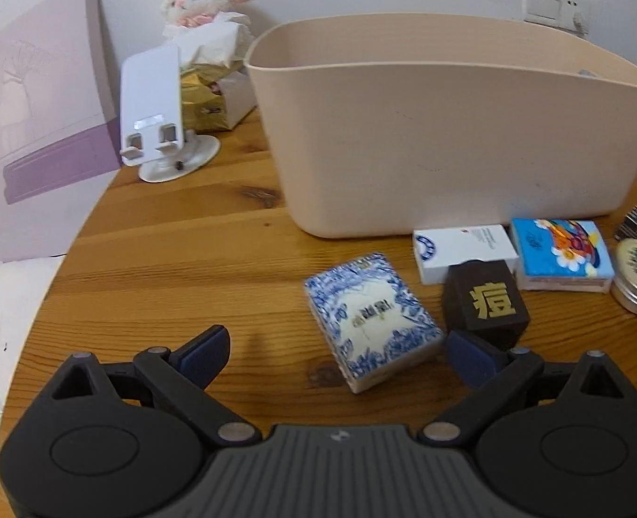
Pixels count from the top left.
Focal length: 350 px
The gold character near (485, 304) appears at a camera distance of 5.8 inches.
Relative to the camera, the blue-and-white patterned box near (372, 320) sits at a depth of 6.3 inches.
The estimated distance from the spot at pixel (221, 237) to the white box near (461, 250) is 6.6 inches.
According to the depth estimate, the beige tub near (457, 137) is 6.2 inches from the camera.
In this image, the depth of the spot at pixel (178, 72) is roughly 11.0 inches.
